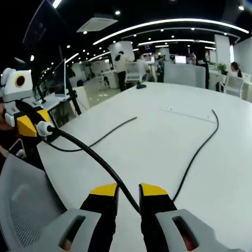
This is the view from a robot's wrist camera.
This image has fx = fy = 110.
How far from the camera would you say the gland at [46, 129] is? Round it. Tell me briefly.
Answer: 12 cm or so.
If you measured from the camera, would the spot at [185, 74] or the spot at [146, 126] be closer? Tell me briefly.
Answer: The spot at [146, 126] is in front.
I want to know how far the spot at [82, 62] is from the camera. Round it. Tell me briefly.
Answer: Maybe 485 cm.
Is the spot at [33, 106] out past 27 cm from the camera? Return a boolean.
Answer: false
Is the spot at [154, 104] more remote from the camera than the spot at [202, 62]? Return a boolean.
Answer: false
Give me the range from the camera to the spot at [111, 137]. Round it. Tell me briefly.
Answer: I'd estimate 43 cm.
